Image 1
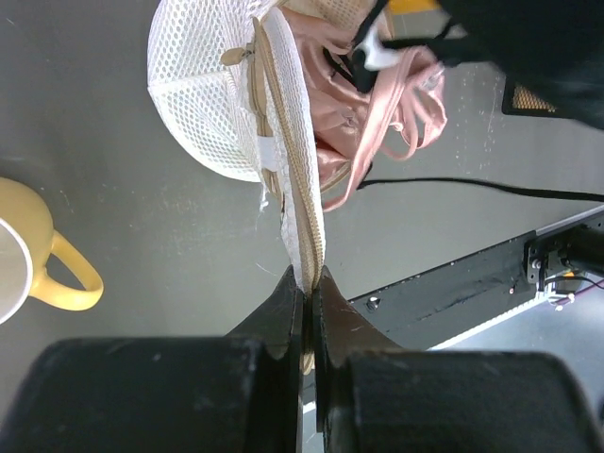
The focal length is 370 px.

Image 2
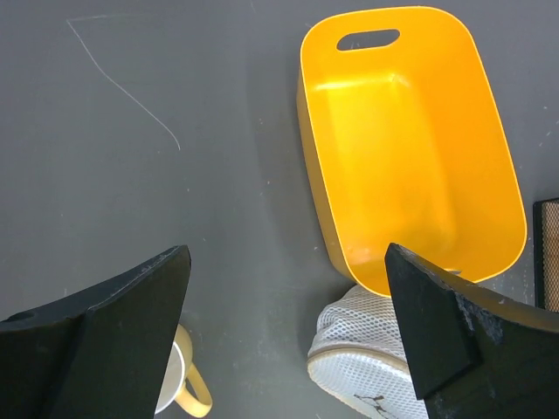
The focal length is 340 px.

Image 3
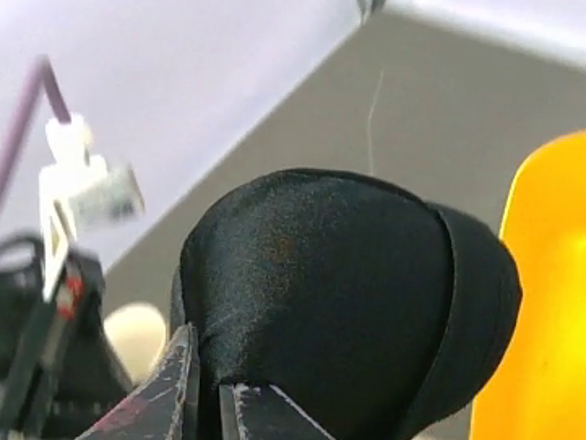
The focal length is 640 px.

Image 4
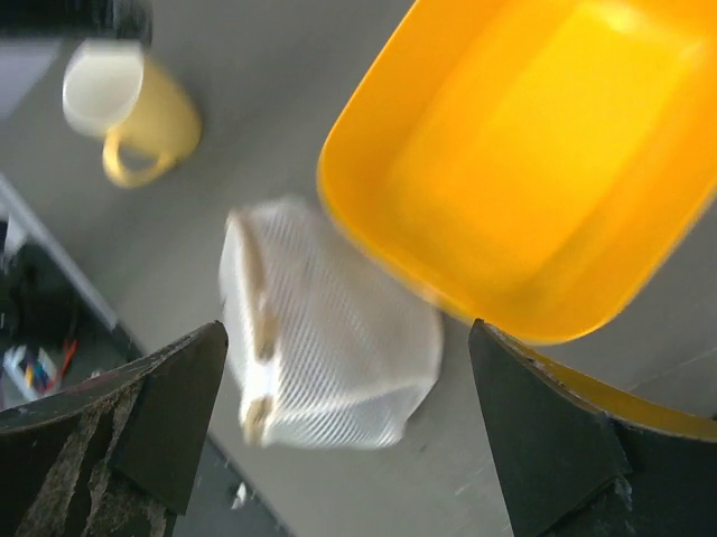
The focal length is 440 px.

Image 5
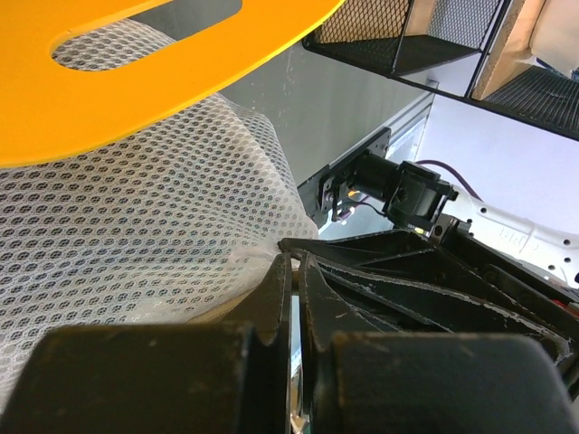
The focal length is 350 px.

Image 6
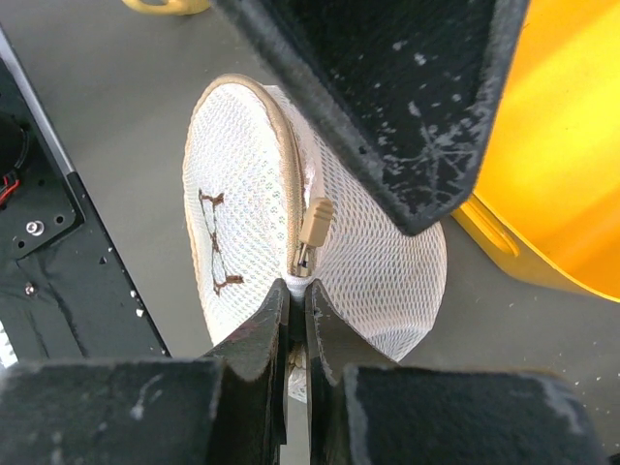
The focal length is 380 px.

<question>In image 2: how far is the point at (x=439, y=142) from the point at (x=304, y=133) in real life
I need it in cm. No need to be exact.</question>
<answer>About 20 cm, straight-line.</answer>
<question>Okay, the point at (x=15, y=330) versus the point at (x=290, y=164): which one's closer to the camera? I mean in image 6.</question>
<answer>I'd say the point at (x=290, y=164).</answer>
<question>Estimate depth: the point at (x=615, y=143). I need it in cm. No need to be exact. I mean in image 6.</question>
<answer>Looks like 29 cm.</answer>
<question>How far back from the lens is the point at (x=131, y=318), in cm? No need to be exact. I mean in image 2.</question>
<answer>Its depth is about 10 cm.</answer>
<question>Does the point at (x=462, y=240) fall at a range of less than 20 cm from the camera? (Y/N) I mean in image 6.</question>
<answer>N</answer>
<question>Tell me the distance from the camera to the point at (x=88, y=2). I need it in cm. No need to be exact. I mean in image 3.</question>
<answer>The depth is 66 cm.</answer>
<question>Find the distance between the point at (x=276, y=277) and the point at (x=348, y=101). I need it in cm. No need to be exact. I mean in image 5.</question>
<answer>They're about 39 cm apart.</answer>
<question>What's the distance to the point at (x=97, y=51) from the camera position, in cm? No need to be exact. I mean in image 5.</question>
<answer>It's about 13 cm away.</answer>
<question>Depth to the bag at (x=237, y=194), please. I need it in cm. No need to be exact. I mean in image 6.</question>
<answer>I'd estimate 16 cm.</answer>
